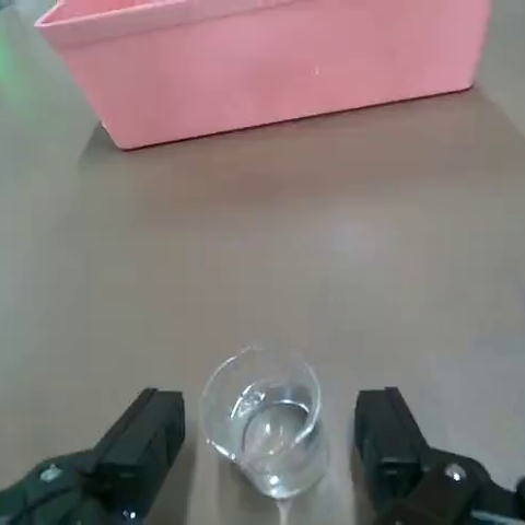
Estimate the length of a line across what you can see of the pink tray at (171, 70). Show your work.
Physical size: about 29.9 cm
Edge pixels: (73, 74), (474, 74)
Apparent size = 474 - 73 = 401 px
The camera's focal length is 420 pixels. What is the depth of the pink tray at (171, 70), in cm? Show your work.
Depth = focal length * physical size / apparent size = 420 * 29.9 / 401 = 31.3 cm
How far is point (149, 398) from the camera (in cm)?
13.5
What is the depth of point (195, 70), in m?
0.31
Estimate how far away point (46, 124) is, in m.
0.42
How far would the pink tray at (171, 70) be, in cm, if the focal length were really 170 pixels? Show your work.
Depth = focal length * physical size / apparent size = 170 * 29.9 / 401 = 12.7 cm
